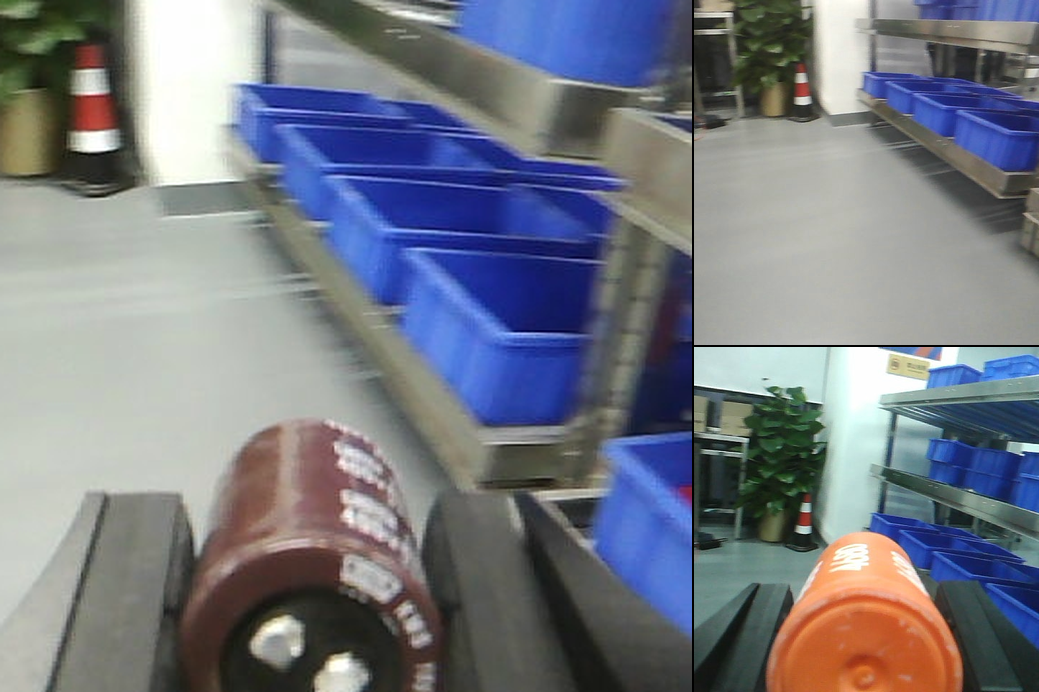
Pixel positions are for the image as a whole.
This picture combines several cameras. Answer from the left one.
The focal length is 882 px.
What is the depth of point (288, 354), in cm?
219.5
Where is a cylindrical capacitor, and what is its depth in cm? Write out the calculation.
Position in the image: (306, 606)
Edge pixels: (188, 597), (430, 597)
Size in the image = 430 - 188 = 242 px
Real size ≈ 2.9 cm
Distance = focal length × real size / size in the image = 882 × 2.9 / 242 = 10.6 cm
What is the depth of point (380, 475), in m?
0.130
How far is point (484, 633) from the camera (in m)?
0.097
